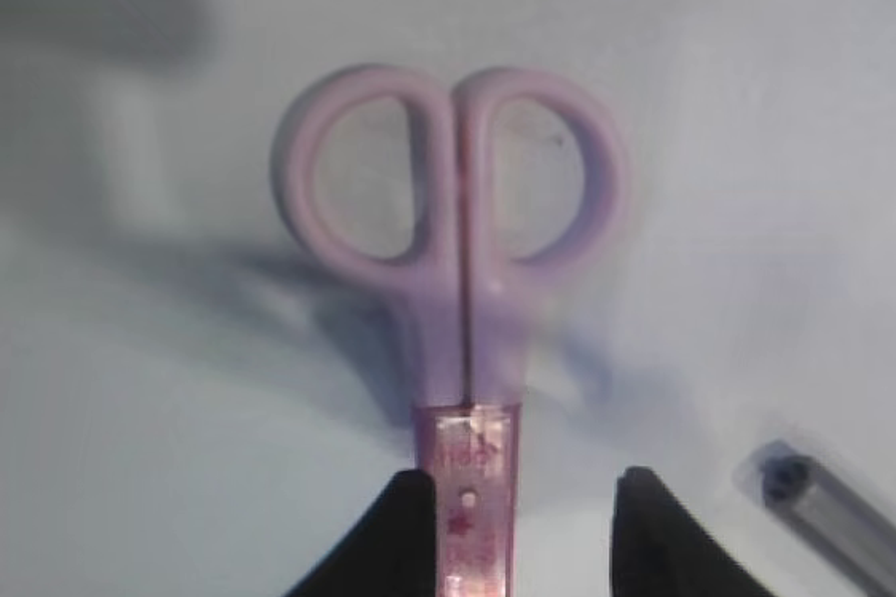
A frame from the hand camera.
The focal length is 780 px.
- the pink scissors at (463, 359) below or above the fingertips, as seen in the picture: above
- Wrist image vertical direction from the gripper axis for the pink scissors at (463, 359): up
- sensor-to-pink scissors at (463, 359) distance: 5.3 in
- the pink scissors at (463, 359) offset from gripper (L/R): 0.4 in left
